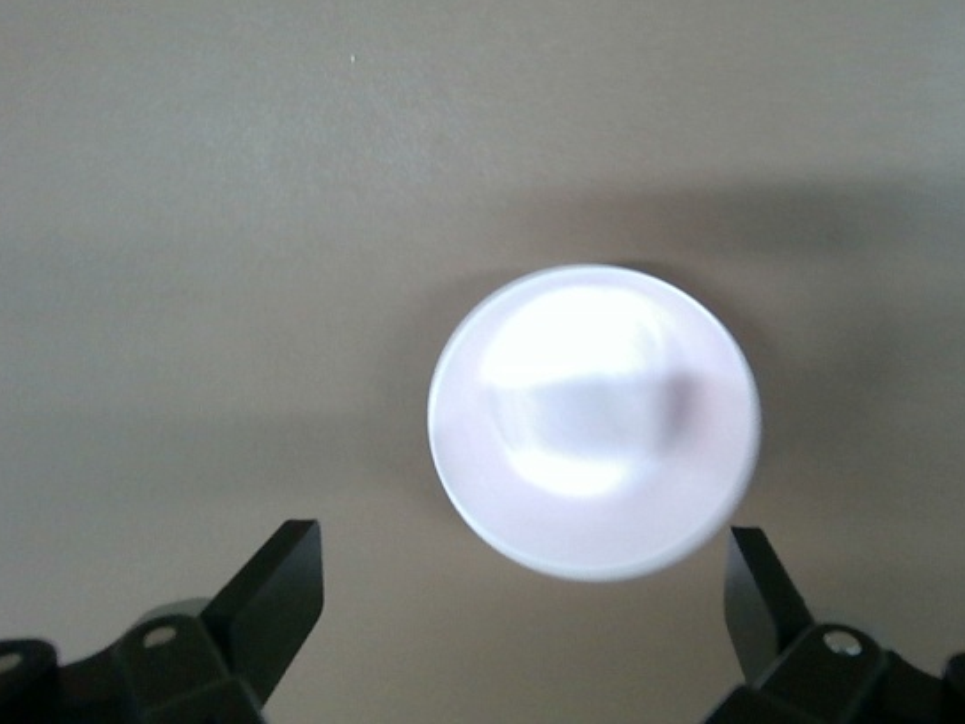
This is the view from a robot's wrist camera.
what sideways move puts the gripper in line with the white bowl at pixel x=595, y=403 in cm? No need to be exact. -> right 2
What's the approach distance from the fingertips to the white bowl at pixel x=595, y=403 in cm? No need to be exact. Just the number. -> 12
In the tool frame, what's the up-or-down component of the offset to the white bowl at pixel x=595, y=403 from the tool axis in cm? No need to be exact. -> up 1
